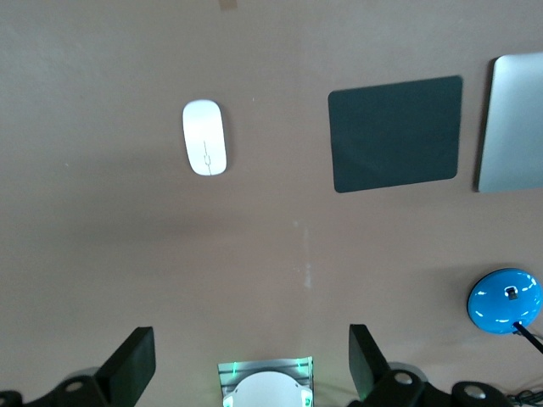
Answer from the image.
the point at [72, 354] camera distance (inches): 25
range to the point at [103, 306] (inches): 24
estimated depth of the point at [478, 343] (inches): 27
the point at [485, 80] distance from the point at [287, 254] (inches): 16
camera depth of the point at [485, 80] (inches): 19
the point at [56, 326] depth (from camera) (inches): 24
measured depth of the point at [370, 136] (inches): 20
